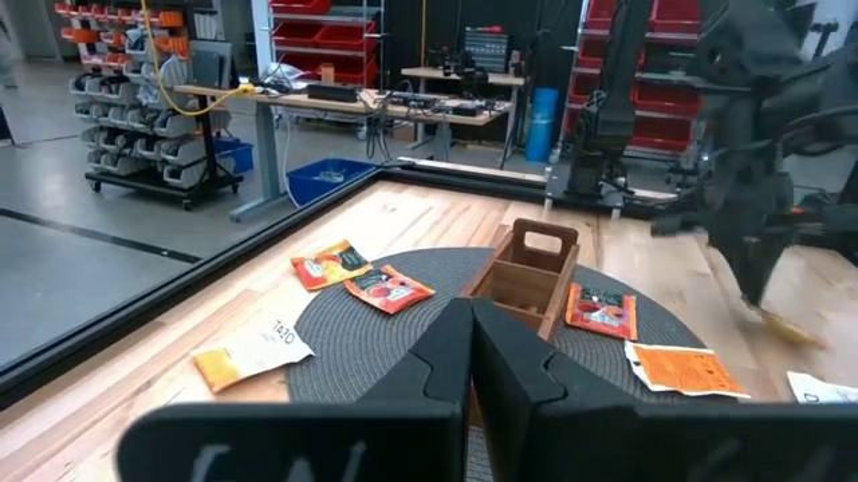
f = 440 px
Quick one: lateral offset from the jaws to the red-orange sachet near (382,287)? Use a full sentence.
Centering the tool tip on the red-orange sachet near (382,287) calls for a sideways translation of 0.063 m to the left.
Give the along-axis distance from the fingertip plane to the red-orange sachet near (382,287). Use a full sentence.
Moving straight along its axis, the tool tip reaches the level of the red-orange sachet near (382,287) after 0.311 m.
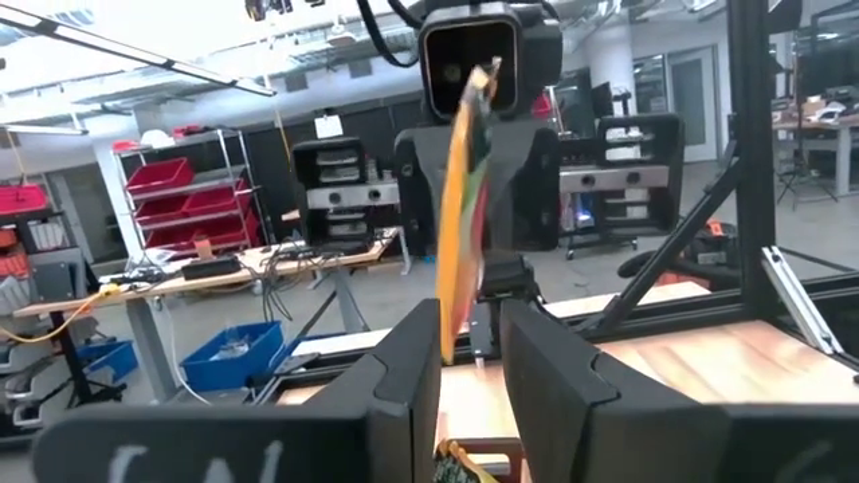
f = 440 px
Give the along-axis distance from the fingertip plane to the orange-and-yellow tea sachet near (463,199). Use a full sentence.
Moving straight along its axis, the tool tip reaches the level of the orange-and-yellow tea sachet near (463,199) after 0.012 m.
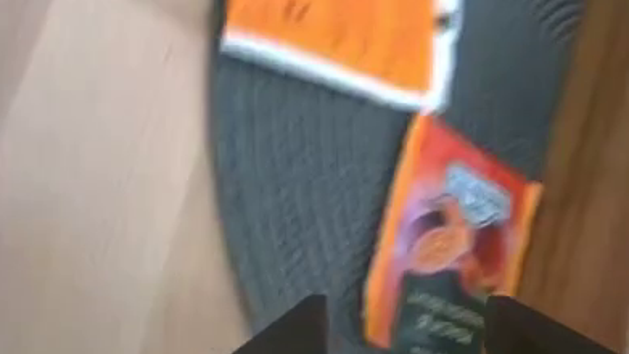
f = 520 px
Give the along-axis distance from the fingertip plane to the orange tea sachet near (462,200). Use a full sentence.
Moving straight along its axis, the tool tip reaches the level of the orange tea sachet near (462,200) after 0.071 m.
